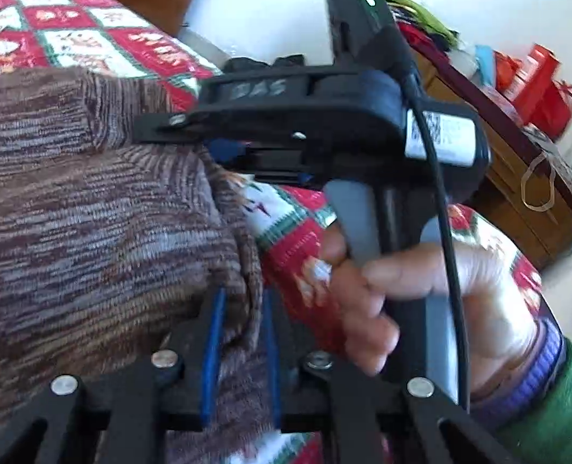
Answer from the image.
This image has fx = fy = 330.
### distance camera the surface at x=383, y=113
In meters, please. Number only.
0.106

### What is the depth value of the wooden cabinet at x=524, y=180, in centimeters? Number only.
92.8

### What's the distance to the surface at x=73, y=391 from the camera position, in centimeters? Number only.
5.9

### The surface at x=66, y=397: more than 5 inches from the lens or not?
No

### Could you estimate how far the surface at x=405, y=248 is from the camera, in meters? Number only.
0.136

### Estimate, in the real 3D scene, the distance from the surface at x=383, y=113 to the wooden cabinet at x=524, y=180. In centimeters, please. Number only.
116.1

